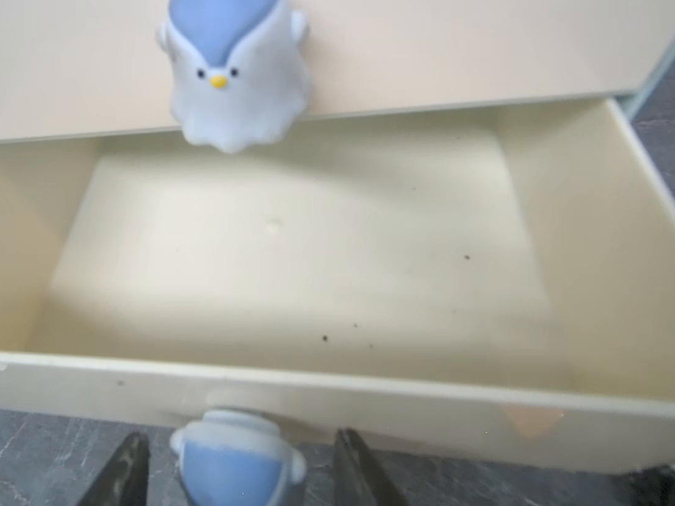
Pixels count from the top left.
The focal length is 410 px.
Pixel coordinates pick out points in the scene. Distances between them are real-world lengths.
How much distance lies between the spot at [406, 277] and the spot at [448, 357], point to point?

around 0.024 m

Can you tell how far the spot at [5, 461] is from the camera?

around 0.157 m

how far between the spot at [109, 175] and the spot at [523, 44]

around 0.145 m

Tell me how far into the scene the spot at [406, 277] sits, measured from the camera.

around 0.140 m

distance from camera to the spot at [448, 357]?

around 0.131 m

How far into the scene is the spot at [523, 44], counting from the camera?

around 0.091 m

